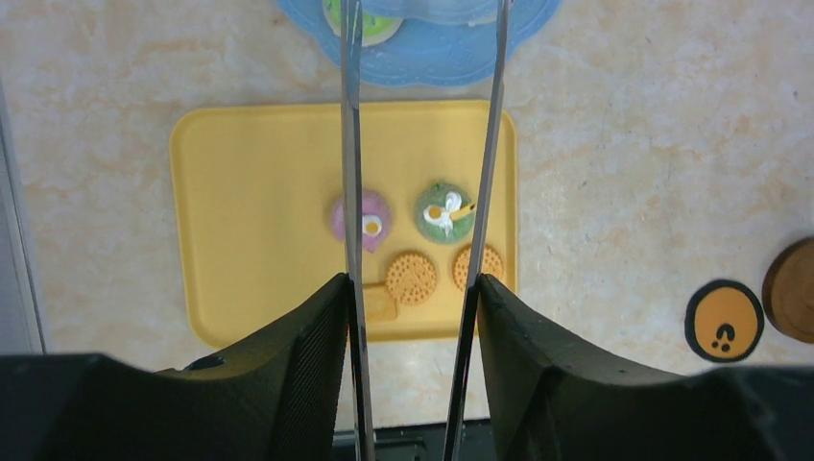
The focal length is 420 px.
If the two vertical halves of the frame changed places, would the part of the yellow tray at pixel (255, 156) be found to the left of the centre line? no
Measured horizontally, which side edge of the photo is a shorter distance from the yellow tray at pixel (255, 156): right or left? left
